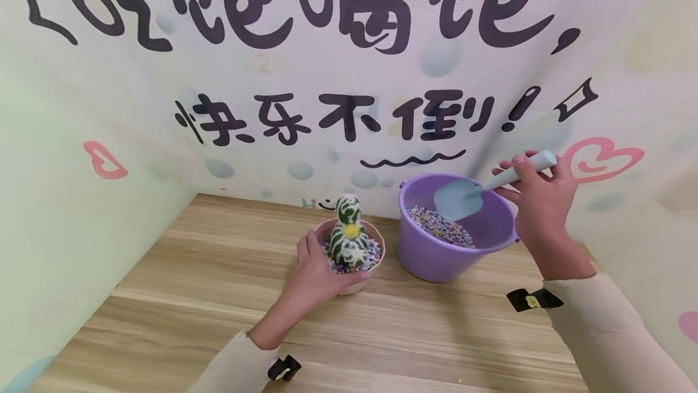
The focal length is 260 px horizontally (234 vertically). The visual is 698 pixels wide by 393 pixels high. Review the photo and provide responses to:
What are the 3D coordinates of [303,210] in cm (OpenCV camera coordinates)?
(-12.2, 3.9, 67.6)

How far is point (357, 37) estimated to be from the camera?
0.354 m

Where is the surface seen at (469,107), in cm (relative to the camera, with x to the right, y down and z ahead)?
(19.0, -15.5, 41.4)

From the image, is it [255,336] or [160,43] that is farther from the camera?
[160,43]

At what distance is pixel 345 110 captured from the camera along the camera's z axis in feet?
1.454

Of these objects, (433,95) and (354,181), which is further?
(354,181)

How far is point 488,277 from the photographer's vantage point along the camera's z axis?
0.560 metres

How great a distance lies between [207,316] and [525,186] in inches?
22.29

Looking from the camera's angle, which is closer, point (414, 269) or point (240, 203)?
point (414, 269)

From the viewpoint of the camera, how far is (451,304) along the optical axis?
507mm

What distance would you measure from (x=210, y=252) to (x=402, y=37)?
0.568 meters

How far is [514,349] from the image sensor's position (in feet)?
1.521

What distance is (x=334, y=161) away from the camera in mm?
542

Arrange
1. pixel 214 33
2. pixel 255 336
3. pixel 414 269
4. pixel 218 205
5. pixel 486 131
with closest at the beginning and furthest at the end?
pixel 255 336
pixel 214 33
pixel 486 131
pixel 414 269
pixel 218 205

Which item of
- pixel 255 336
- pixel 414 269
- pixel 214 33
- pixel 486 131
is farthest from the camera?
pixel 414 269

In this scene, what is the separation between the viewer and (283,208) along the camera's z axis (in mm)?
680

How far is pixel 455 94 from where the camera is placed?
39.7 cm

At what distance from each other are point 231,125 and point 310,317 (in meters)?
0.411

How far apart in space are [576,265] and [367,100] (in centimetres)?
36.4

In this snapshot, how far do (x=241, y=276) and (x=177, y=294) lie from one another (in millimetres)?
117

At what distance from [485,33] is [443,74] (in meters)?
0.069

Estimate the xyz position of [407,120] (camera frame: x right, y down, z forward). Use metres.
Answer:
(0.098, -0.144, 0.445)

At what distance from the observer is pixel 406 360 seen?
0.436m
